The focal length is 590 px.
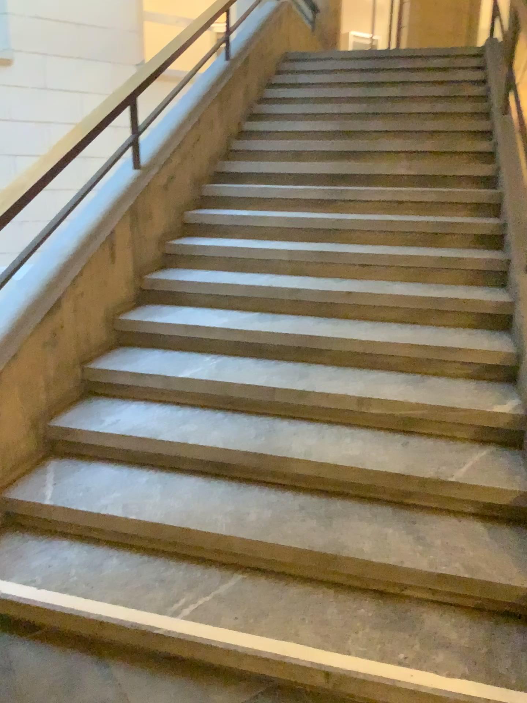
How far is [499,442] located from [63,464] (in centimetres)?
177

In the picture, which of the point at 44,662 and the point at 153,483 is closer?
the point at 44,662

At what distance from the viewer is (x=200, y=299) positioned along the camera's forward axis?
3156 millimetres

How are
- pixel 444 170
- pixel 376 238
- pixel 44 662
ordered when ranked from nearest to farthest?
pixel 44 662 → pixel 376 238 → pixel 444 170

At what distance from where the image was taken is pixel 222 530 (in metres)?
2.04

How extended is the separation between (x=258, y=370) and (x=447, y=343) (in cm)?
88

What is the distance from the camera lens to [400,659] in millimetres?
1681

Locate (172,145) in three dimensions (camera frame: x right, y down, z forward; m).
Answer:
(-0.55, -1.23, 3.63)

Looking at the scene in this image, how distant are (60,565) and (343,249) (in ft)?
7.31

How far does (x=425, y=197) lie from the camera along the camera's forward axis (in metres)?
3.78

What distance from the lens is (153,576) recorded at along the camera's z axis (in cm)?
200

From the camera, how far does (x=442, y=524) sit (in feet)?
6.74

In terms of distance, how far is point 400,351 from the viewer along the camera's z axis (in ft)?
8.87

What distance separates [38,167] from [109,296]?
722 millimetres

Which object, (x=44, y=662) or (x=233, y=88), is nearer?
(x=44, y=662)

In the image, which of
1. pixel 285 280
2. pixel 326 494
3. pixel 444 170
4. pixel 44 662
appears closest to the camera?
pixel 44 662

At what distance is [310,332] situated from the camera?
287cm

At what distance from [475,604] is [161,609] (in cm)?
100

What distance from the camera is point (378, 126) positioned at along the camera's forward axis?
4.57 meters

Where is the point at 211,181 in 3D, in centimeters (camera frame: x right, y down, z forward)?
(-36, -113, 409)

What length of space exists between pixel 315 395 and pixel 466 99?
3257mm

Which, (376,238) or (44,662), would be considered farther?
(376,238)

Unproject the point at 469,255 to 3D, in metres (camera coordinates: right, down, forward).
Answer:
(1.13, -0.48, 3.21)
